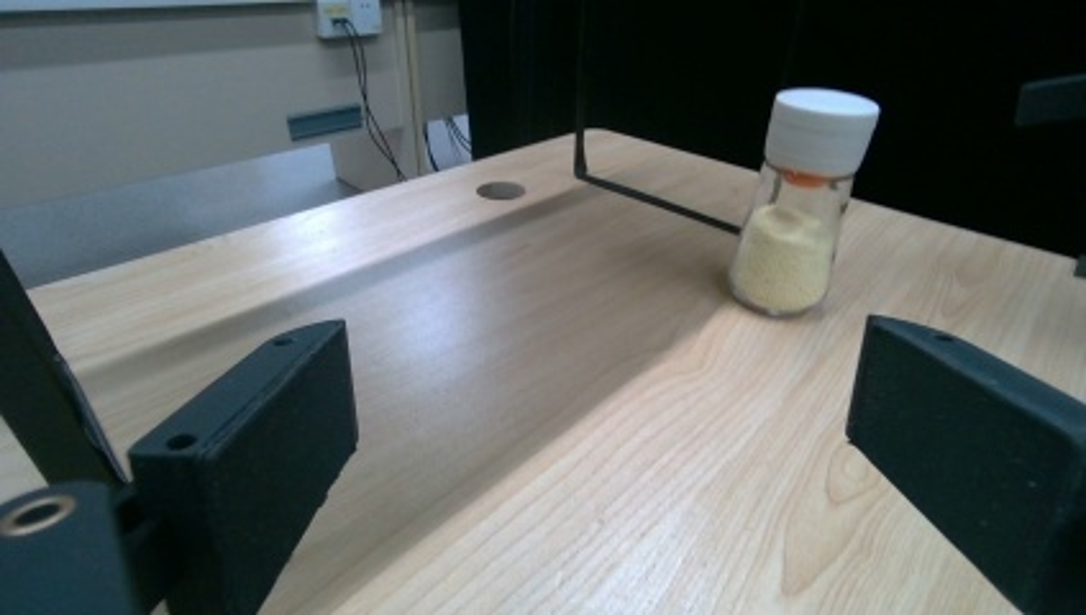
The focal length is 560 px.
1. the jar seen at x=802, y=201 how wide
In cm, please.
5.1 centimeters
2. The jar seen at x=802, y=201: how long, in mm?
137 millimeters
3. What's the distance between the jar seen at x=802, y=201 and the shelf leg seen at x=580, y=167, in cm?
29.9 centimeters
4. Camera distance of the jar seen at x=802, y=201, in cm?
32.0 centimeters
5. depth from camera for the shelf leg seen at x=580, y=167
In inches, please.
23.0 inches
